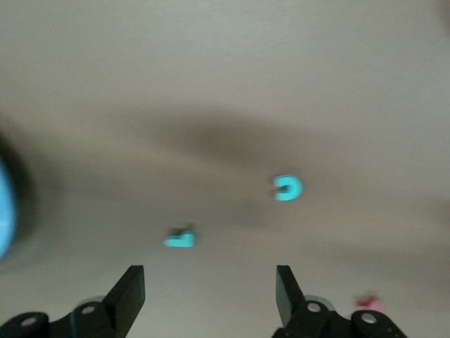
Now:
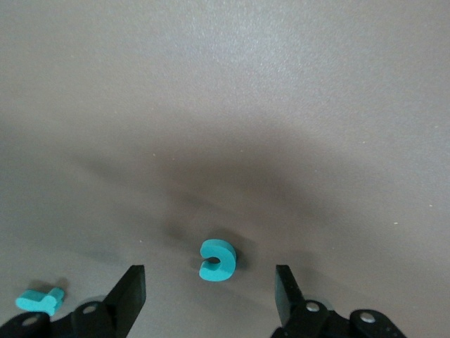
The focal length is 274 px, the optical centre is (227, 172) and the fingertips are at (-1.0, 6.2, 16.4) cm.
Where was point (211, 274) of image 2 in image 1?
[286, 195]
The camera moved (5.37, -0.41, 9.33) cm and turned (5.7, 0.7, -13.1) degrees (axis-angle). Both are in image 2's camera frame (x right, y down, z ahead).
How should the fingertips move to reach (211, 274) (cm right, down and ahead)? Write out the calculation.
Match in image 1: (286, 195)
Lens distortion: small
Without the rotation = (286, 195) rotated by (-5.7, -0.7, 13.1) degrees = (273, 235)
Shift in x = 273 − 211 = 62 px
Pixels from centre = 273 − 227 = 46 px
Depth = (focal length × move right − pixels from centre × move ahead) / shift = (274 × 5.37 − 46 × 9.33) / 62 = (1471.38 − 429.18) / 62 = 1042.2 / 62 = 16.8 cm
Right of the camera ≈ -0.9 cm
Down from the camera ≈ 6.4 cm
Offset = (right, down, depth) − fingertips = (-0.9, 6.4, 16.8) − (-1.0, 6.2, 16.4) = (0.1, 0.2, 0.4) cm
Would closing now pinch that exact spot? yes
